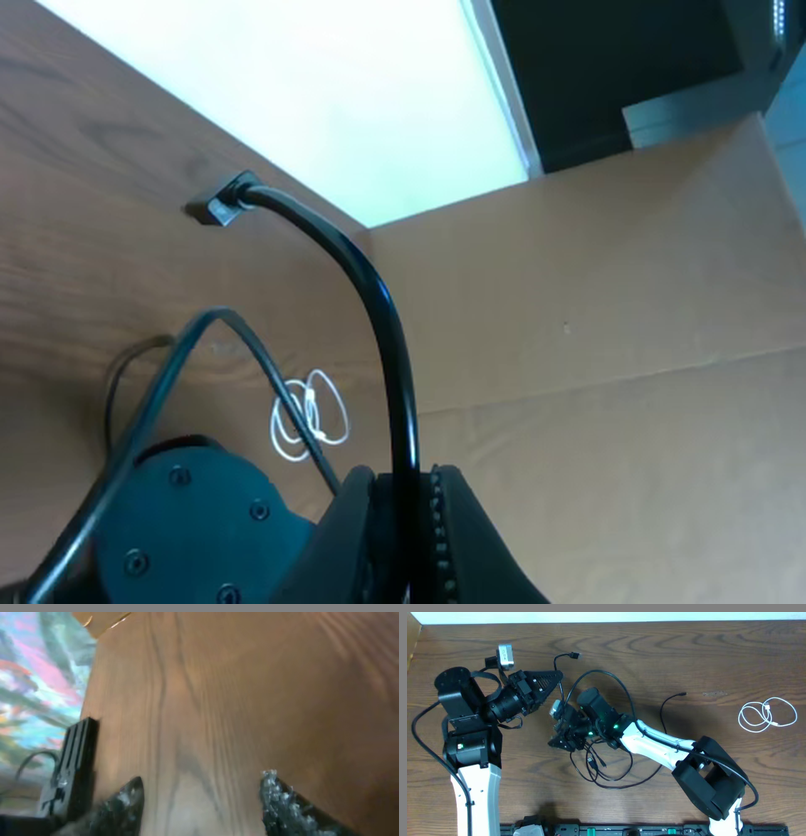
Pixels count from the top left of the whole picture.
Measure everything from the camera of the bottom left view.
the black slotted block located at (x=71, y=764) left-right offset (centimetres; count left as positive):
20.4
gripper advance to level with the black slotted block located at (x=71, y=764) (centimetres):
19.2
